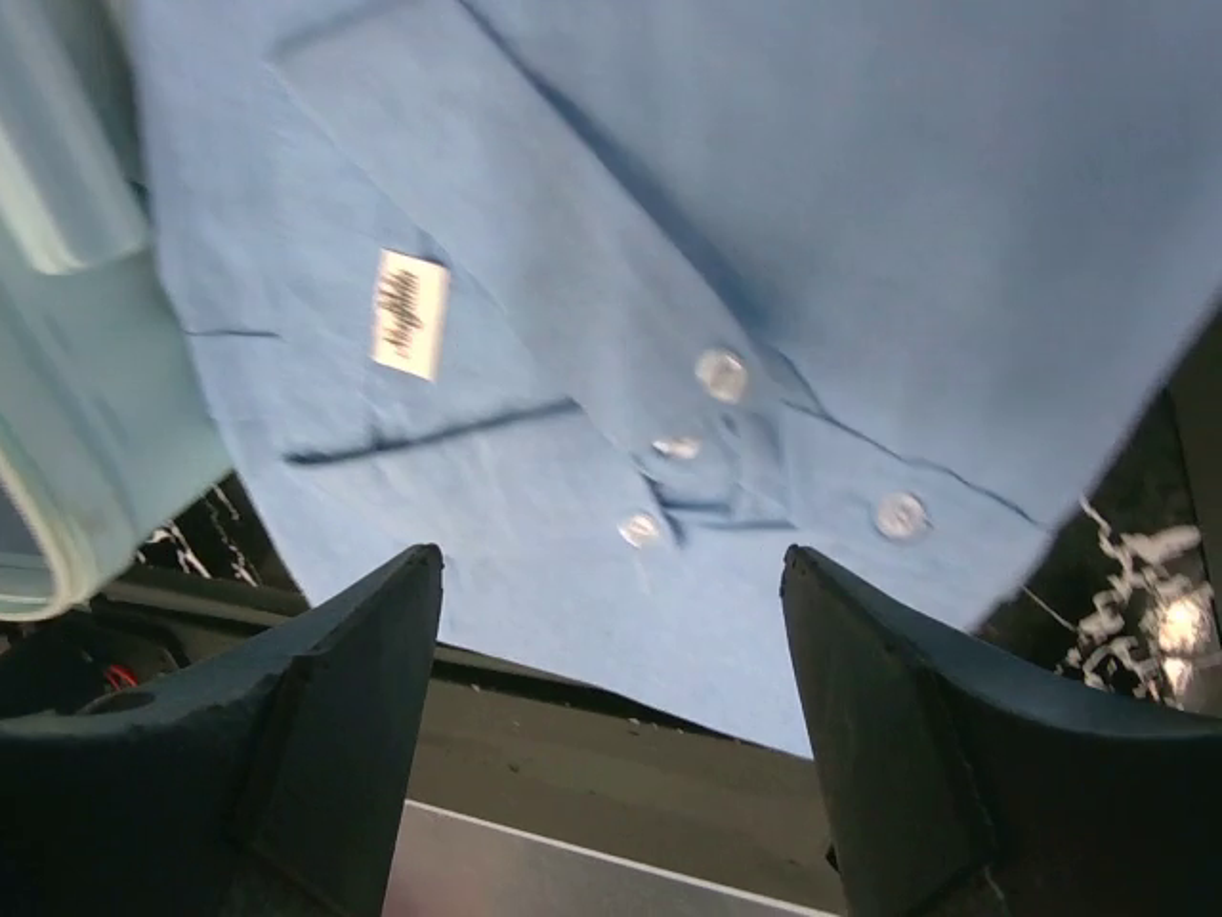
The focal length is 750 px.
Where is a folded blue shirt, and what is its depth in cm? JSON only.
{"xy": [764, 232], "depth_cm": 15.5}
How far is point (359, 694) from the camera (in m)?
0.103
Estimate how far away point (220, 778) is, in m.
0.068
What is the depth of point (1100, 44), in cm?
12.5
